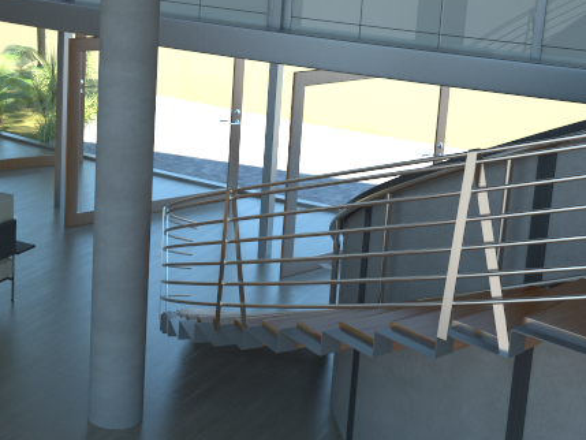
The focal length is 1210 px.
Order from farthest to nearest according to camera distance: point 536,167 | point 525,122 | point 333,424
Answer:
point 525,122
point 333,424
point 536,167

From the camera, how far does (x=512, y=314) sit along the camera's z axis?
17.2 feet

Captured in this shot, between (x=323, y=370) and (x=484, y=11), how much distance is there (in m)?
3.56

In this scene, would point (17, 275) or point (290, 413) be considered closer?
point (290, 413)

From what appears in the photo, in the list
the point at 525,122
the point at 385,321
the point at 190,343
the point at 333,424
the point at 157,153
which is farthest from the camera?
the point at 525,122

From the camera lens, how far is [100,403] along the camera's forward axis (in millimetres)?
8313

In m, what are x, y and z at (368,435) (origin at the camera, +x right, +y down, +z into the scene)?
(0.48, 1.38, 7.92)

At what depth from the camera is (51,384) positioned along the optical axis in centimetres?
894

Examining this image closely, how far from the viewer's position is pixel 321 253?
11.8 meters

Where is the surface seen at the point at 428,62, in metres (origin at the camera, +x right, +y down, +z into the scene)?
(1.20, -1.40, 10.70)

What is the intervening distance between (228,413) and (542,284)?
3.28 metres

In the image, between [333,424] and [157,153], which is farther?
[157,153]

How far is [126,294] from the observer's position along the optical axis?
8073 millimetres

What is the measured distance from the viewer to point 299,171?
11.3 meters

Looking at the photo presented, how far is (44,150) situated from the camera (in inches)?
580

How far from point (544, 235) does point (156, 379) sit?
155 inches

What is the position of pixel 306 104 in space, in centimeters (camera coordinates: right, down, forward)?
(13, -107, 1115)

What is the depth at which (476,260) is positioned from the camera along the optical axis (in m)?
6.63

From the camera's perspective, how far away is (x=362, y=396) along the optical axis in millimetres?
8007

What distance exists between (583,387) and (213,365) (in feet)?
12.9

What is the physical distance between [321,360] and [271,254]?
2.57 m

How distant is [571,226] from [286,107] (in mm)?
13413

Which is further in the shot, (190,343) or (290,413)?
(190,343)
